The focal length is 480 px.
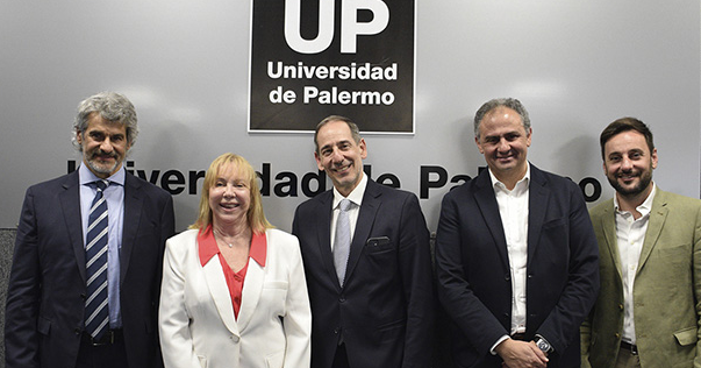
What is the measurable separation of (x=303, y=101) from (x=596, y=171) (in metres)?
1.45

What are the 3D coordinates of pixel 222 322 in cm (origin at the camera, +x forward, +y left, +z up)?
(164, 44, -48)

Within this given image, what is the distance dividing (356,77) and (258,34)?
20.7 inches

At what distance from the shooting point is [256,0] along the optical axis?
235cm

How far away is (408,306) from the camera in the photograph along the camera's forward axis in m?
1.81

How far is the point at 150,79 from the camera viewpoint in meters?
2.36

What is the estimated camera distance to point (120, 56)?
2.37 meters

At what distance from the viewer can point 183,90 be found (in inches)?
92.5

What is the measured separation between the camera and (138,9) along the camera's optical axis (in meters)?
2.38

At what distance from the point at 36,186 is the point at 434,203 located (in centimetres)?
169

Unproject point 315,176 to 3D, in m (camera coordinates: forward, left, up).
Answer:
(2.34, 0.17, 0.04)

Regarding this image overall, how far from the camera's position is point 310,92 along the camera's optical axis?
2.33 meters

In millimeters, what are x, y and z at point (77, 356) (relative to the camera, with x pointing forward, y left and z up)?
(1709, 988, -624)

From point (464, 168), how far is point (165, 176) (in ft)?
4.79

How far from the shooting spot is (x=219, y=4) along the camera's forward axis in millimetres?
2366

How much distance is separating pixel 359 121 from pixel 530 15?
3.21 feet

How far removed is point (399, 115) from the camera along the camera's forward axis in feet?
7.57

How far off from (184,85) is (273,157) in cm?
57

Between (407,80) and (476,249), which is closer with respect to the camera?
(476,249)

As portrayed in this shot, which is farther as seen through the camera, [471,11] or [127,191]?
[471,11]

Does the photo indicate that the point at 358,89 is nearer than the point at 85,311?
No
